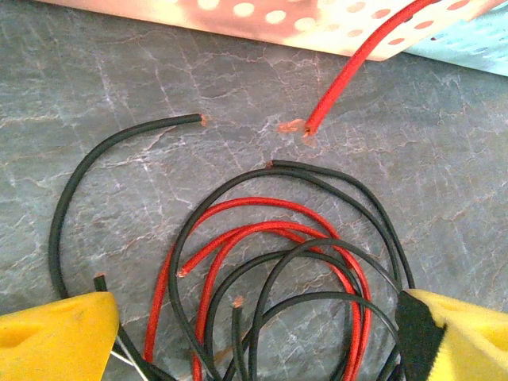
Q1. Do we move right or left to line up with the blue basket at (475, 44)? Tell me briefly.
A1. Should be right.

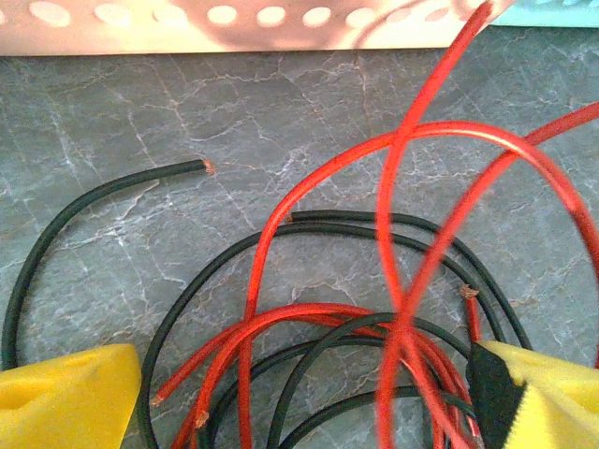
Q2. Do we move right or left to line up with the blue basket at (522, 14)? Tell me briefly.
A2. Should be right.

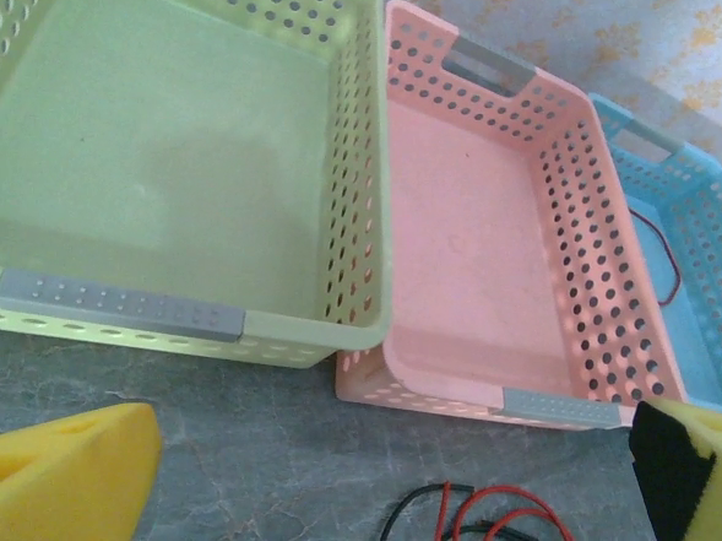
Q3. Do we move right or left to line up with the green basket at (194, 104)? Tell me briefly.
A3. Should be left.

